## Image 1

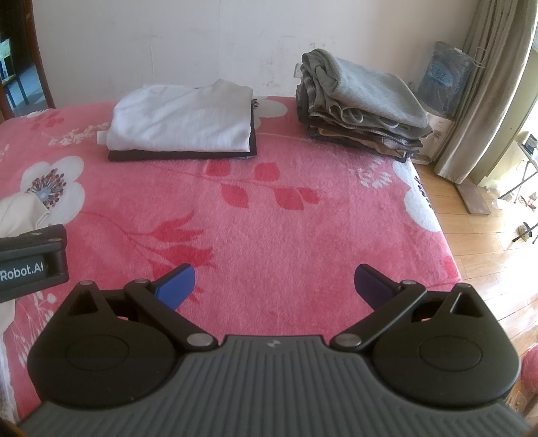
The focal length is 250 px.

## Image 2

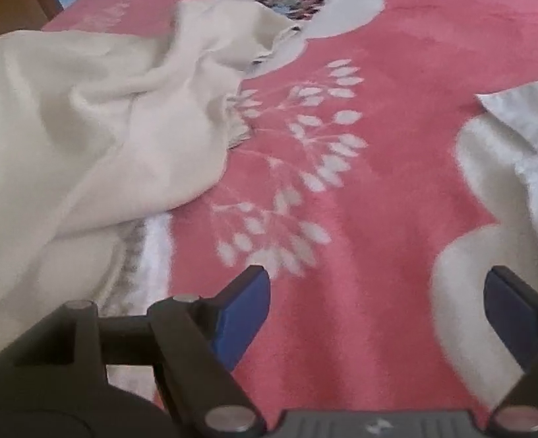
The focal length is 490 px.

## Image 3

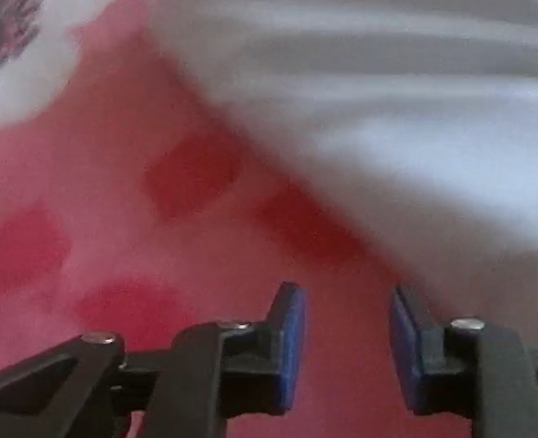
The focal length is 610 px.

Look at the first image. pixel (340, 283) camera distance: 0.33 m
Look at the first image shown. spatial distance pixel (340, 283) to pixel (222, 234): 0.18 m
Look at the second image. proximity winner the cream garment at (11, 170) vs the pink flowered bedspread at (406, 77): the cream garment
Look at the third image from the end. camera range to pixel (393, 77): 0.49 m
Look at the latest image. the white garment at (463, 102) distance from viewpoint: 0.24 m
